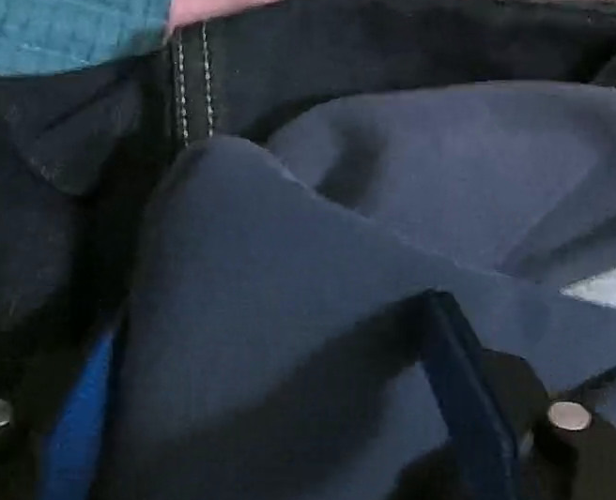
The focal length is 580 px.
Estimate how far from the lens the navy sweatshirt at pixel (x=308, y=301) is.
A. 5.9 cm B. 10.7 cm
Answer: B. 10.7 cm
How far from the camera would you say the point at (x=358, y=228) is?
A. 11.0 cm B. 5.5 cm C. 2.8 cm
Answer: A. 11.0 cm
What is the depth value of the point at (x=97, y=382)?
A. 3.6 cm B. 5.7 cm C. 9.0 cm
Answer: C. 9.0 cm
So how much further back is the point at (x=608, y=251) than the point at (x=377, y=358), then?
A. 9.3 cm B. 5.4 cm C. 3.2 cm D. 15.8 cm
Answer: C. 3.2 cm
